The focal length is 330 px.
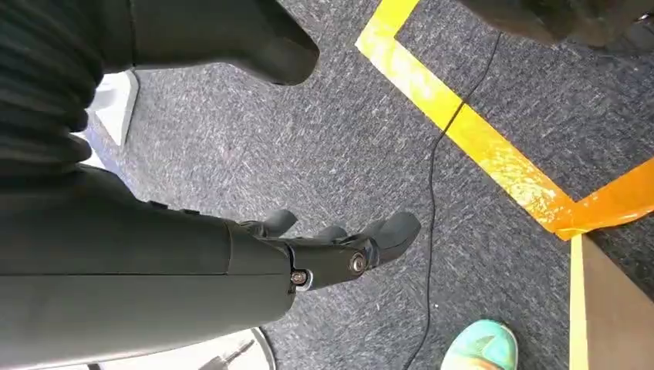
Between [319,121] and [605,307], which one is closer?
[605,307]

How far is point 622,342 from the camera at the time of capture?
1.191 feet

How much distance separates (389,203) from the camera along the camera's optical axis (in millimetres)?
775

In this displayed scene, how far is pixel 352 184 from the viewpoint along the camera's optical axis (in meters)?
0.818

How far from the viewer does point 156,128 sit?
1.271 metres

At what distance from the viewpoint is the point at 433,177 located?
0.699 metres

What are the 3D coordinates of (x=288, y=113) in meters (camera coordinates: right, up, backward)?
(-0.105, 0.195, -0.880)

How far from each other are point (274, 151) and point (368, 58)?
37.1 centimetres

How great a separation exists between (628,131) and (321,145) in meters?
0.585

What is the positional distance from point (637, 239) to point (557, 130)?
0.211 m

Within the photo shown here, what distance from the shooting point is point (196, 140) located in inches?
44.89

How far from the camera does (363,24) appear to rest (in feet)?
2.307

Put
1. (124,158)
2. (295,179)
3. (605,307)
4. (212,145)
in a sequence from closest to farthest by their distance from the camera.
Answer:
(605,307) → (295,179) → (212,145) → (124,158)

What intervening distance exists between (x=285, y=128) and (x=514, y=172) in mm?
555

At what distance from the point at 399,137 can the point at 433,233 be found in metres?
0.224

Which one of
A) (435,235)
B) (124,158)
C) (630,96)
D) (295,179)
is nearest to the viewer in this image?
(630,96)

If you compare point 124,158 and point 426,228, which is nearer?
point 426,228

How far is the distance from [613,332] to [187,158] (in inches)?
47.34

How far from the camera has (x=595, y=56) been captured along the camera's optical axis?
0.505 metres

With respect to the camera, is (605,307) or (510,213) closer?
(605,307)

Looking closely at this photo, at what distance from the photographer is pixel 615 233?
1.777ft

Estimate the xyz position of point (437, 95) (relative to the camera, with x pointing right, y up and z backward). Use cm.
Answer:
(21.5, 18.0, -65.3)

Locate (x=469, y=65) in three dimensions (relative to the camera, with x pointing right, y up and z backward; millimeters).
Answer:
(259, 223, -608)
